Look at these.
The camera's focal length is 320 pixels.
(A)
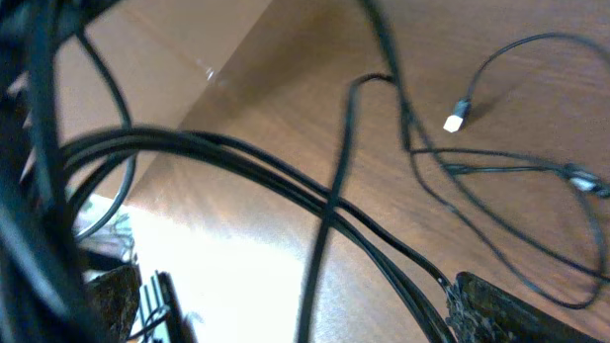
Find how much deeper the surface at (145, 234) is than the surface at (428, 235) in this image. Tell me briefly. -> Approximately 354 mm.
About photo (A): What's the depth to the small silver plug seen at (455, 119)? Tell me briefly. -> 323 mm.
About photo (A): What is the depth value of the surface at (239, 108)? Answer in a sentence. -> I'd say 639 mm.
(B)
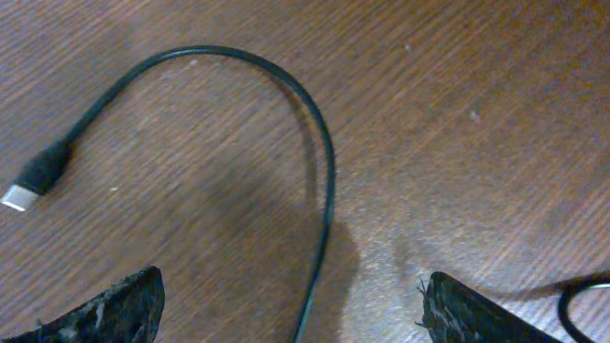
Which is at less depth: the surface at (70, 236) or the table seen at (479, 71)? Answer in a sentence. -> The closer one is the surface at (70, 236).
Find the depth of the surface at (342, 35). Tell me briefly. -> 150 mm, roughly.
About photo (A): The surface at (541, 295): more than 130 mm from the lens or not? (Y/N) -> Y
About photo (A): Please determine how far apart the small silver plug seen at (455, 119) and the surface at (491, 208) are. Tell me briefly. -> 97 mm or so.
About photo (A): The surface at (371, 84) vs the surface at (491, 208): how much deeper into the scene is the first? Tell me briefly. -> Just about 161 mm.
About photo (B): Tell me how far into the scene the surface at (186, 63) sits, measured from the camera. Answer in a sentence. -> It's 144 mm away.
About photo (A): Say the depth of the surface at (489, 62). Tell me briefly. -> Roughly 339 mm from the viewpoint.
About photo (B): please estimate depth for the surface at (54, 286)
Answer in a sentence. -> The depth is 122 mm.
